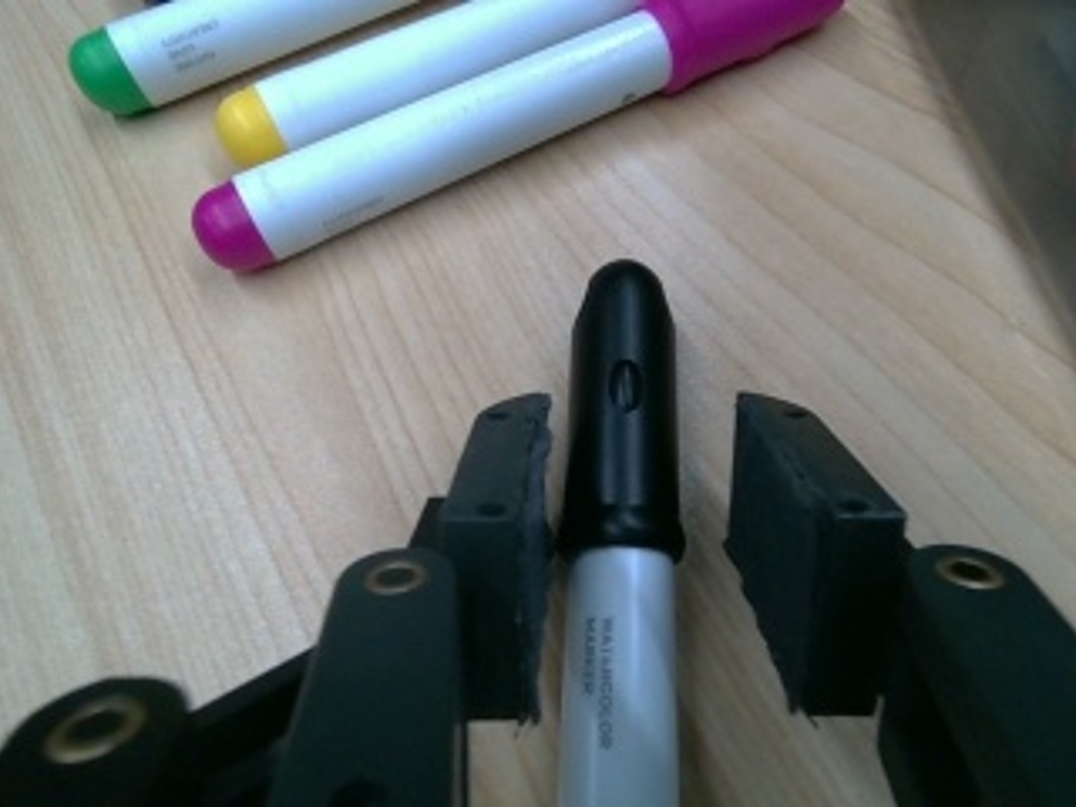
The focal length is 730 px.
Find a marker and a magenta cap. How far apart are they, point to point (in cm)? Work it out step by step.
Marker: at (337, 183), depth: about 12.1 cm
Magenta cap: at (226, 233), depth: about 11.9 cm
Gap across the image: about 2.0 cm
Depth gap = 12.1 - 11.9 = 0.2 cm
Distance = sqrt(gap across the image^2 + depth gap^2) = sqrt(2.0^2 + 0.2^2) = 2.0 cm
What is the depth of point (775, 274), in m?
0.13
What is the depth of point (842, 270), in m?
0.13
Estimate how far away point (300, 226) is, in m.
0.12
